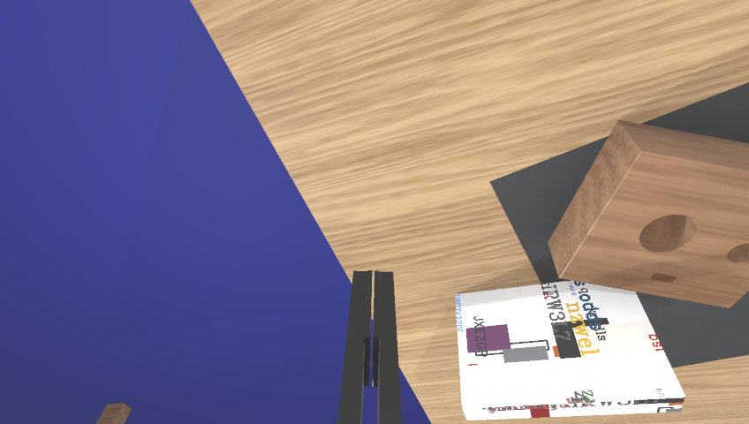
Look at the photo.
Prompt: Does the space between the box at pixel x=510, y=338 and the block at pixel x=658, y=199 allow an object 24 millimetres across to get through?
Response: no

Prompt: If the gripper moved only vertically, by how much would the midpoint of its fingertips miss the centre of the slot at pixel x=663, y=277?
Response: 194 millimetres

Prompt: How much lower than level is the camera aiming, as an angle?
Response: 50 degrees

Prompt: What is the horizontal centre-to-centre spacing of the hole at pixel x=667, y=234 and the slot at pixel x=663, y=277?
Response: 38 millimetres

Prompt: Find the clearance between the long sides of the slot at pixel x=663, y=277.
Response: 6 millimetres

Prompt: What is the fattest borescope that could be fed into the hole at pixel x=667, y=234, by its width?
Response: 29 millimetres

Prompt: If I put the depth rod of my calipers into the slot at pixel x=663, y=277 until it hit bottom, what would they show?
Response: 4 millimetres

